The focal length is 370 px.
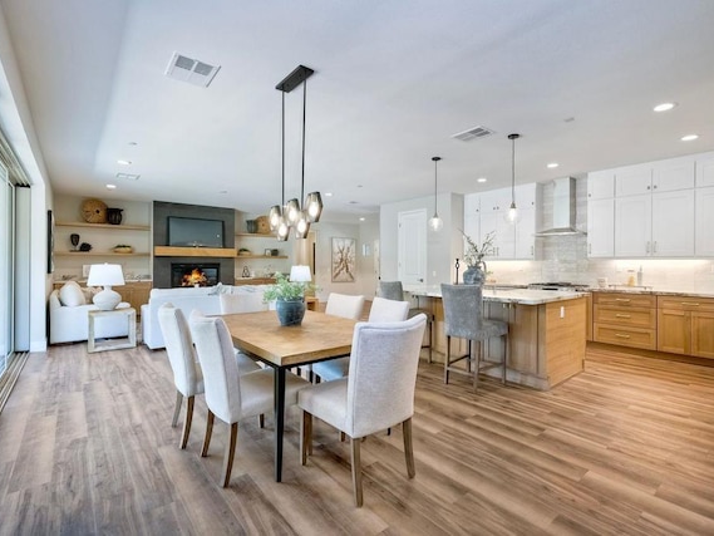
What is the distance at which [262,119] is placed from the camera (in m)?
3.52

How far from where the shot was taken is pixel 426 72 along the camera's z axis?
2573mm

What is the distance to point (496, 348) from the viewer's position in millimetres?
3864

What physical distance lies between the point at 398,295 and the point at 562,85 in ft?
8.51

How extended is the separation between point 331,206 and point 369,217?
7.71ft

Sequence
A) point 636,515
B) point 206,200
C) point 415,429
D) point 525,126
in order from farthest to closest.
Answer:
point 206,200 → point 525,126 → point 415,429 → point 636,515

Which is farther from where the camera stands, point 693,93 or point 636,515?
point 693,93

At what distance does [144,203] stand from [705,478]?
9.70m

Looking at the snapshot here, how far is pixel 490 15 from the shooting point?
1970 mm

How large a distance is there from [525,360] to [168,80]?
390 centimetres

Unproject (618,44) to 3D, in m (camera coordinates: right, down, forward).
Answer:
(1.58, -1.35, 2.18)

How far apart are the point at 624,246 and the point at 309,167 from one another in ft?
14.7

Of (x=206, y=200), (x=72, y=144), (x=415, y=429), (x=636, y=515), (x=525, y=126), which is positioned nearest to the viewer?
(x=636, y=515)

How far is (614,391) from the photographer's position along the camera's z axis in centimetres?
341

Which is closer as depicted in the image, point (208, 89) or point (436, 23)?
point (436, 23)

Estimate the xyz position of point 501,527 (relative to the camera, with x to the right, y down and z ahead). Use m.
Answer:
(0.66, 1.19, 1.66)

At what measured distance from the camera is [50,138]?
4.18 metres

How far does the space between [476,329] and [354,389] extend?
193cm

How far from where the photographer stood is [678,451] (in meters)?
2.29

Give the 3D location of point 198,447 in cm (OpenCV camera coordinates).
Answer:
(-103, 118, 248)

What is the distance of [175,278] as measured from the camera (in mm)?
8476

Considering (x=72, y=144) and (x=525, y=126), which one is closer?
(x=525, y=126)

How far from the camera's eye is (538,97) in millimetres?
2888
